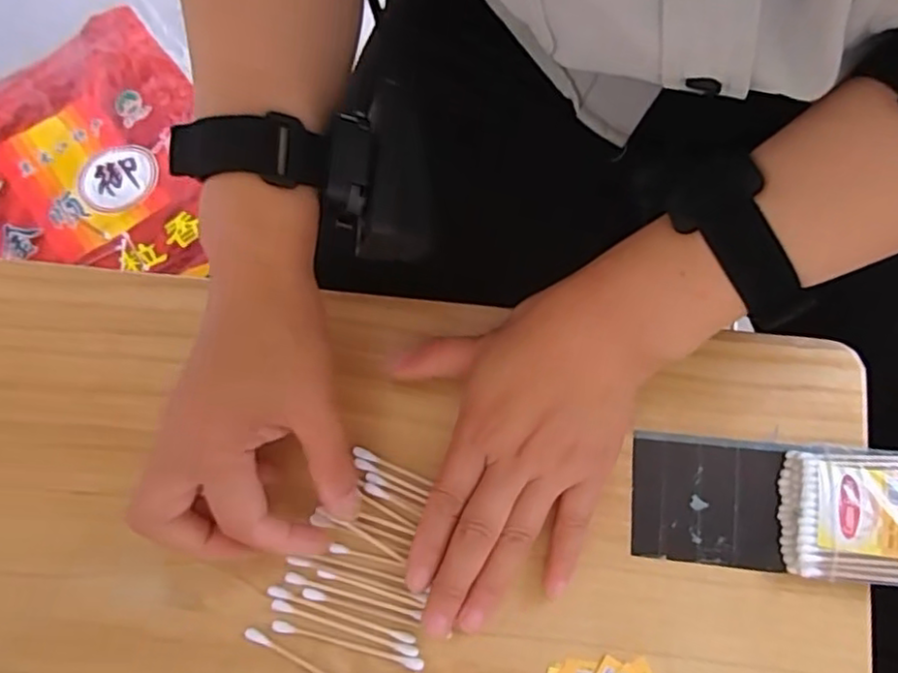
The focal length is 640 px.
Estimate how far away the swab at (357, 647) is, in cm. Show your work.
Edge pixels: (271, 623), (423, 665)
Physical size ≈ 7.2 cm
Apparent size = √((423 - 271)² + (665 - 623)²) = 158 px
Distance = focal length · physical size / apparent size = 640 · 7.2 / 158 = 29.2 cm
